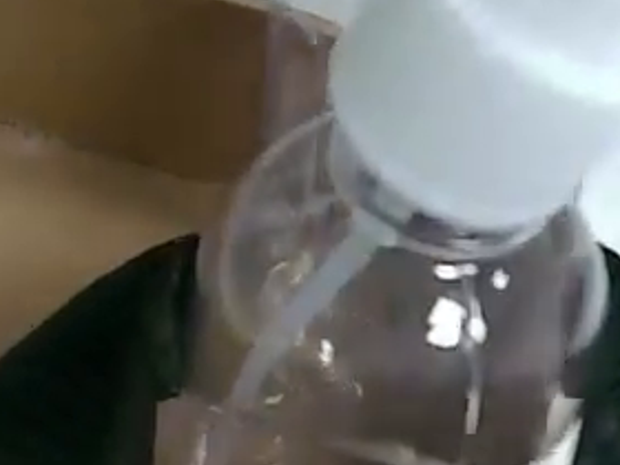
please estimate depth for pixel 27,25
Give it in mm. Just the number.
190
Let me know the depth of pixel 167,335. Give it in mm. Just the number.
117
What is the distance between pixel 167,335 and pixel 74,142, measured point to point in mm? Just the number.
110
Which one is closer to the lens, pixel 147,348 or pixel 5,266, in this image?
pixel 147,348
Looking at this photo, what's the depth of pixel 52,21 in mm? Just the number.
188
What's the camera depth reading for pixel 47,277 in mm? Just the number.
202
